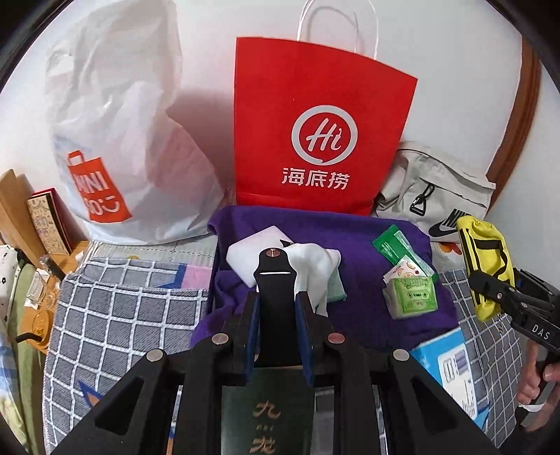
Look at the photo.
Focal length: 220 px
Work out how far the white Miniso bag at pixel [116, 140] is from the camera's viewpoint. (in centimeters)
Roughly 14 cm.
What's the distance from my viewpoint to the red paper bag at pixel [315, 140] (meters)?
It's roughly 0.25 m from the lens.
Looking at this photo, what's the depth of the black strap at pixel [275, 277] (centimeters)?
Roughly 13 cm from the viewpoint.
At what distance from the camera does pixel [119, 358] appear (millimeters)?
Roughly 179 mm.
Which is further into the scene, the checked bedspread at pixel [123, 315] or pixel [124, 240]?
The more distant is pixel [124, 240].
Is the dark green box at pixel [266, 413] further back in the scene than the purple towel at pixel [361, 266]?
no
